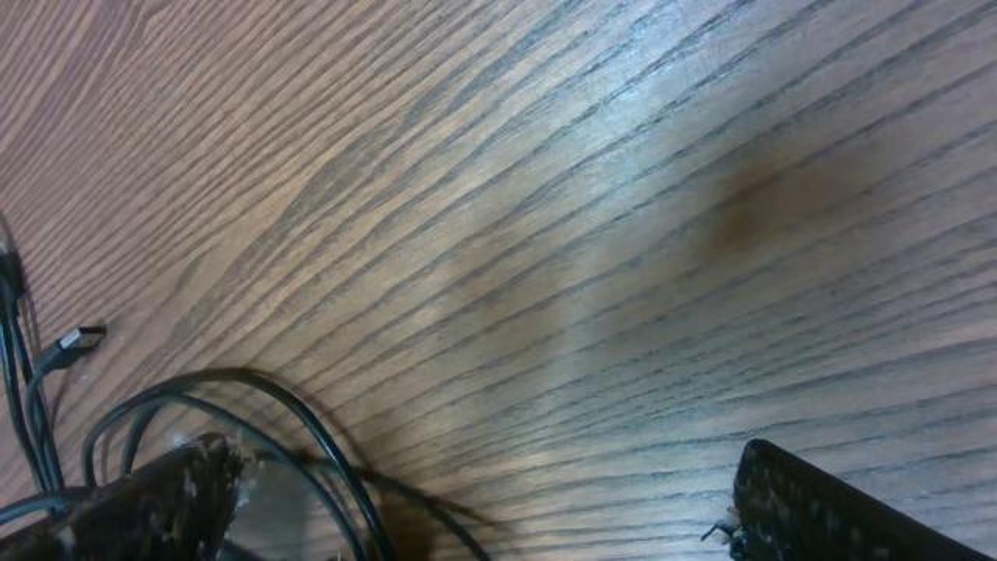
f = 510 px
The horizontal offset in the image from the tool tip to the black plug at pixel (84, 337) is 0.20m left.
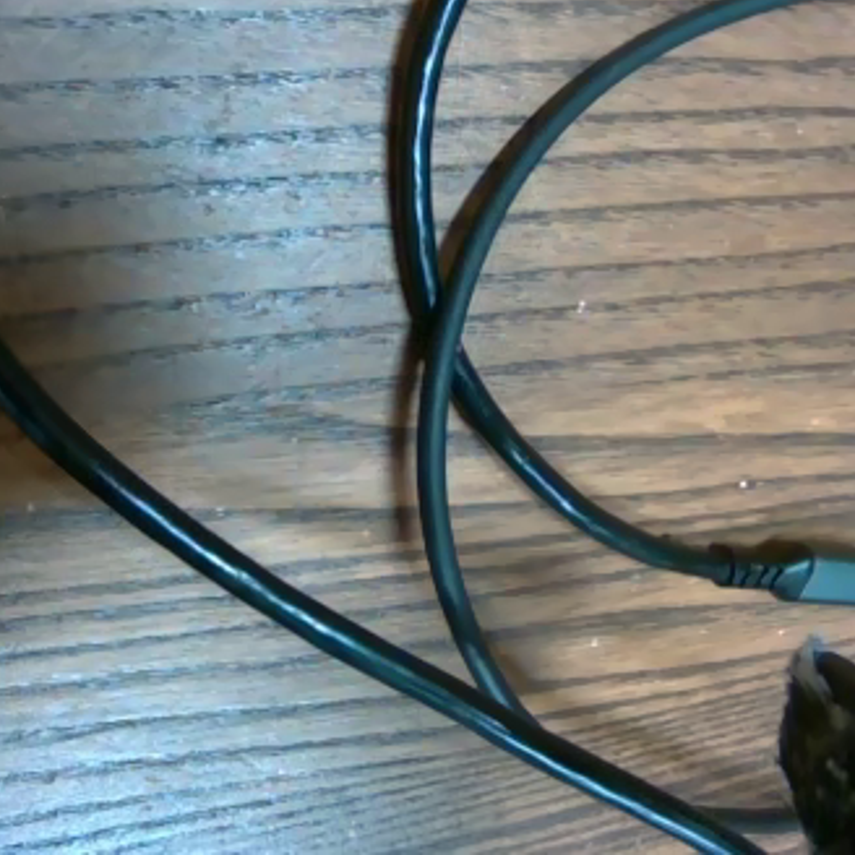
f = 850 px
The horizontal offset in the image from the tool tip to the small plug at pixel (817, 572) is 0.08m right.
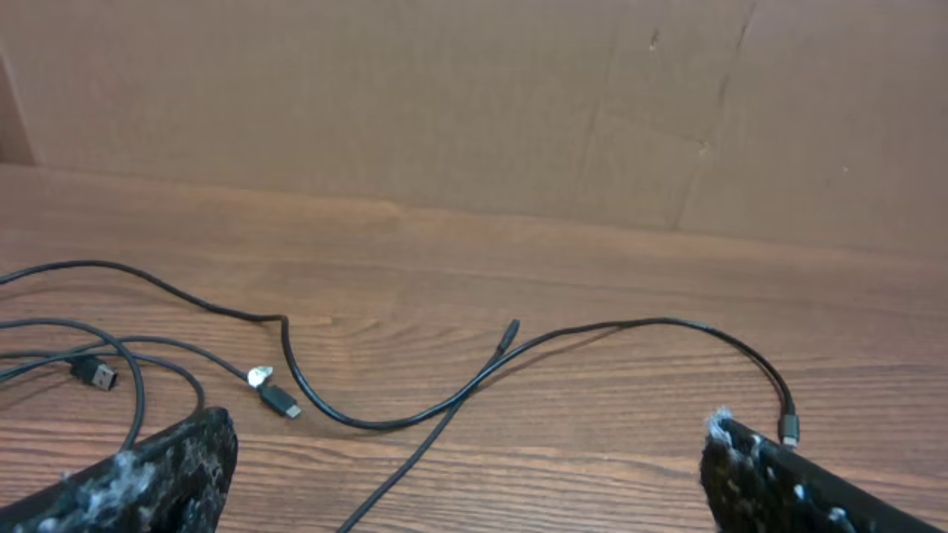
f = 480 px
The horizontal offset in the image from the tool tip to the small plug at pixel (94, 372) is 0.24m left.
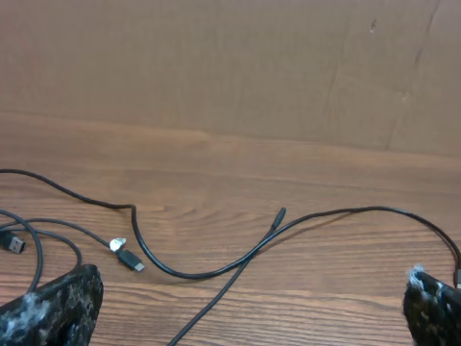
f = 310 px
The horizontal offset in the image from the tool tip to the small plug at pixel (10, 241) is 0.24m left.
